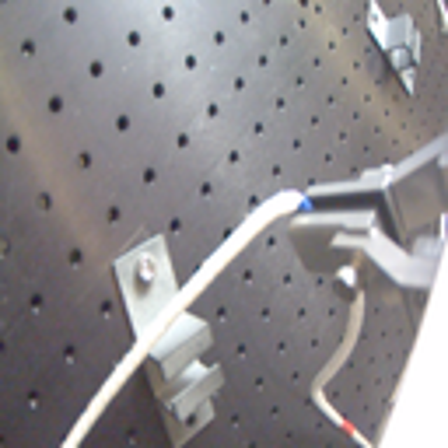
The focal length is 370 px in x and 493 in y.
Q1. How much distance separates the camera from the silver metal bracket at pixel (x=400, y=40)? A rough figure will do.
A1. 298 mm

